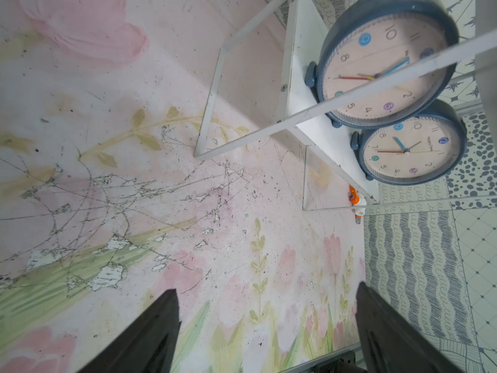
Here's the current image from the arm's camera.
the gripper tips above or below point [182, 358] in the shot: above
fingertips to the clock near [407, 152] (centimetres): 29
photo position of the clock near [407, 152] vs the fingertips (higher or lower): higher
